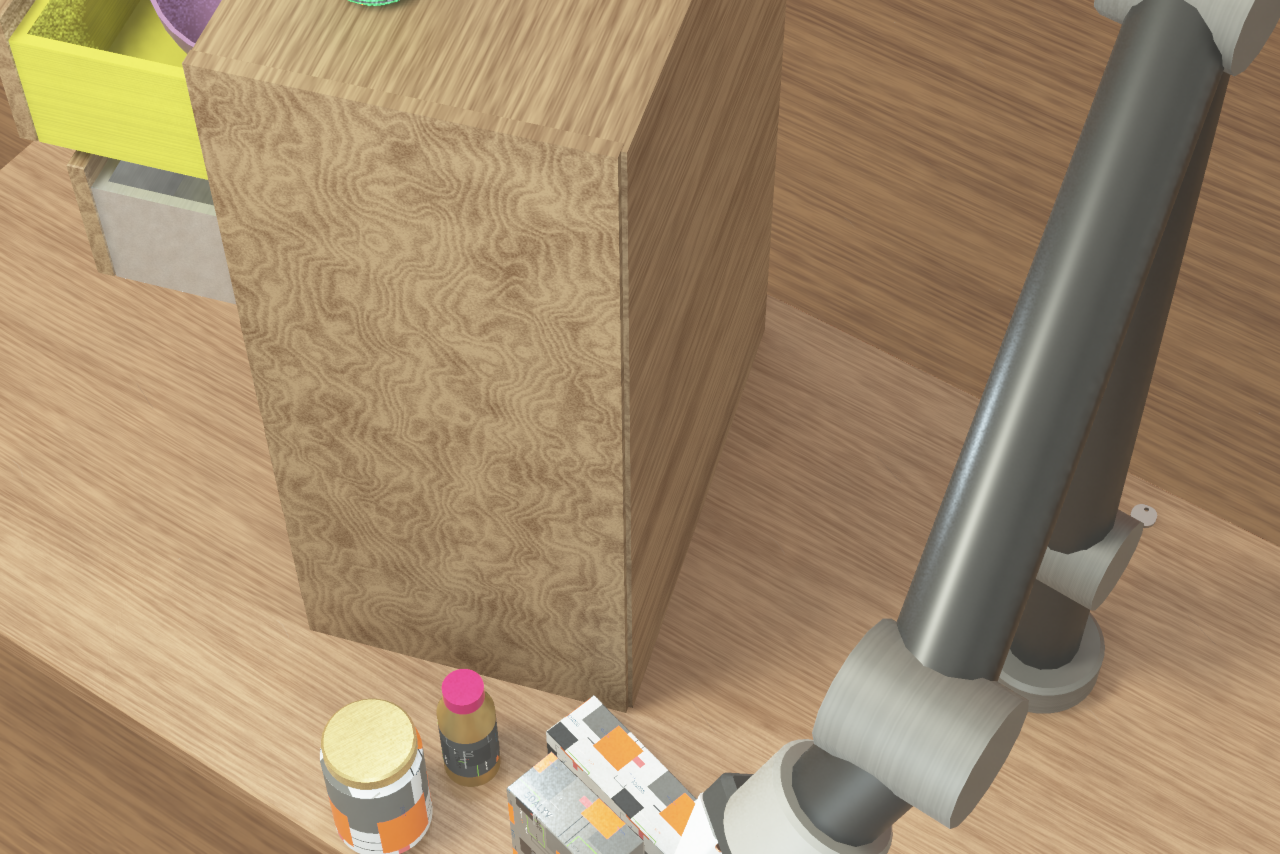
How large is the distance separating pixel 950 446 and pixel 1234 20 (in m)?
0.780

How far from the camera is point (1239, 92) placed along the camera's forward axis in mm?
3302

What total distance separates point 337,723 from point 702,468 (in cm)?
37.3

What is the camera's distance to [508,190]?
1266 millimetres

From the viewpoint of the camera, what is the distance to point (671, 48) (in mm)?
1271

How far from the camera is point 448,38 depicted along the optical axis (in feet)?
4.186

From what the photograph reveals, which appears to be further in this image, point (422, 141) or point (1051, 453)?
point (422, 141)

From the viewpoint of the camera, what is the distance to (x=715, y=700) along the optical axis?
1703mm

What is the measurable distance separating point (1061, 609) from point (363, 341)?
54.9cm

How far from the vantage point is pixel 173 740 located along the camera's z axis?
1683 mm

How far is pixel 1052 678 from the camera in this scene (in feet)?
5.491

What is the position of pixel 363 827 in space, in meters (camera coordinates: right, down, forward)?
(-0.196, 0.284, 1.582)

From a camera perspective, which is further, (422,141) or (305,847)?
(305,847)

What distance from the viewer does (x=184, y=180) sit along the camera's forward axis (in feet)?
5.015

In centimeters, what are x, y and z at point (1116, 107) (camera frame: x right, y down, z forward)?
(23.7, -15.9, 110.9)

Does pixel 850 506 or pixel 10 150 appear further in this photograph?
pixel 10 150

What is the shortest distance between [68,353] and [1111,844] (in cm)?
95.4
